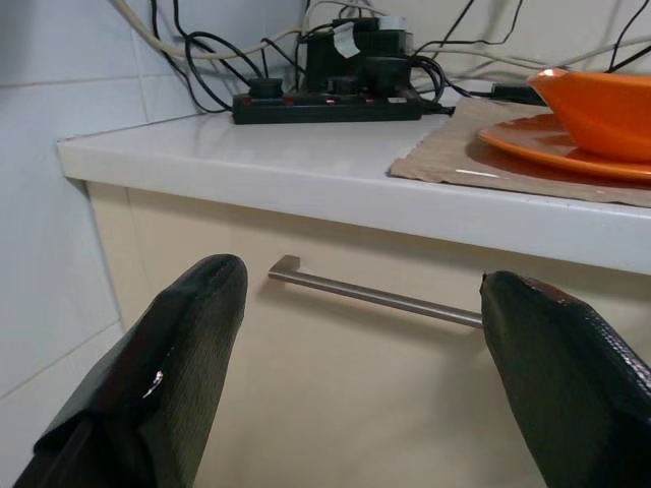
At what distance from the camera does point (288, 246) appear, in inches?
Somewhere near 14.1 inches.

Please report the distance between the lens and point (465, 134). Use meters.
0.434 meters, roughly.

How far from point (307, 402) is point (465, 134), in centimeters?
32.6 centimeters or so.

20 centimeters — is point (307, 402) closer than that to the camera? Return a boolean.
False

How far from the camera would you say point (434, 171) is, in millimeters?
Estimated at 293 millimeters.

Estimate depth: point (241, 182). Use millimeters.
Approximately 336 millimeters.

